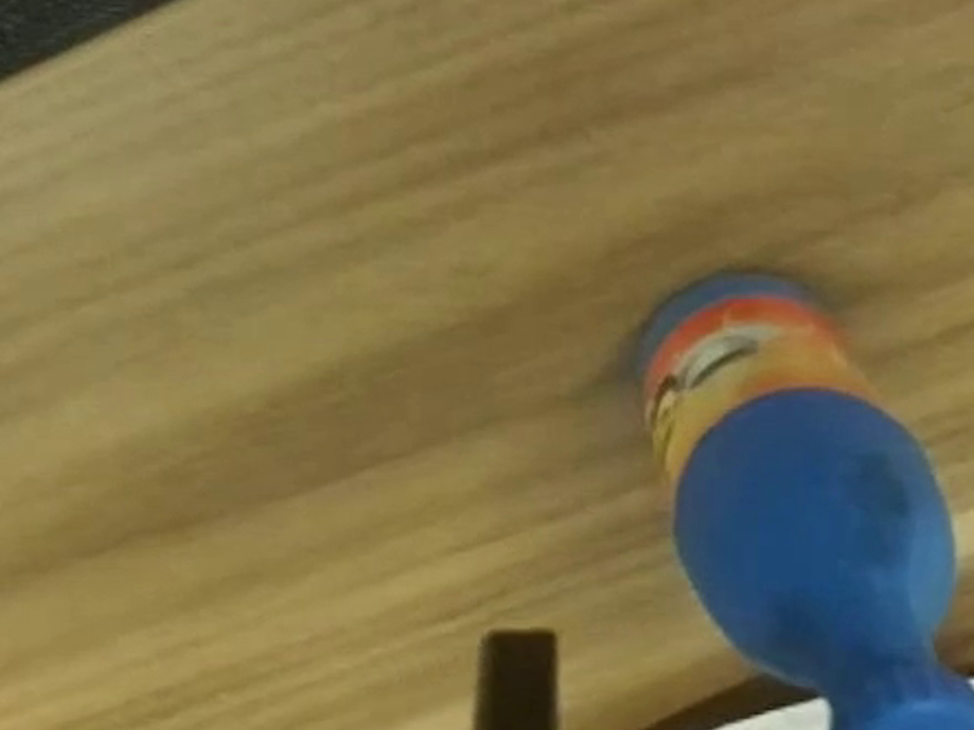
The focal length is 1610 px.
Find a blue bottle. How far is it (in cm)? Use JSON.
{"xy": [816, 544], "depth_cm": 17.7}
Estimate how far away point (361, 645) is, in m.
0.27
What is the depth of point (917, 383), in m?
0.26
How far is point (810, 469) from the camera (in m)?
0.18
